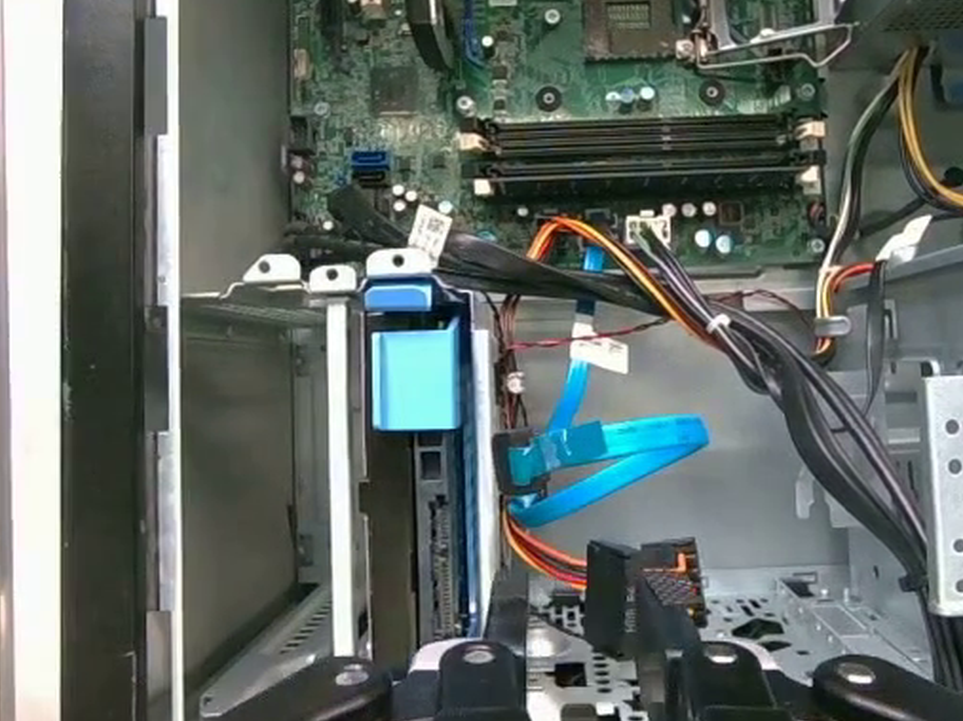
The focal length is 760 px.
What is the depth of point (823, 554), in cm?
34.8
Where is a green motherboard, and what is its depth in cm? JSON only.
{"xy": [568, 103], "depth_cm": 34.7}
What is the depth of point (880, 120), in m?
0.335
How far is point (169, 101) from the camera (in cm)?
19.4
